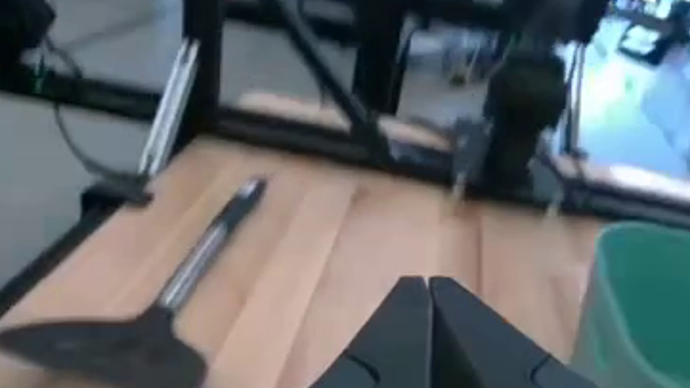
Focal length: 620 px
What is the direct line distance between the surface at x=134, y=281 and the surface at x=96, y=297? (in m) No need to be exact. Around 0.03 m, point to point.
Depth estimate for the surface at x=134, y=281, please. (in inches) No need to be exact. That's 19 in.
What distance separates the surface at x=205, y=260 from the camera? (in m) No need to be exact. It's 0.50 m away.
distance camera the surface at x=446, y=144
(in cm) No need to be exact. Around 75 cm.
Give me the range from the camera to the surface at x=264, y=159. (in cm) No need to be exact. It's 69 cm away.
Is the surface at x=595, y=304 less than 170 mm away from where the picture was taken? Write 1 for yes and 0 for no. 0
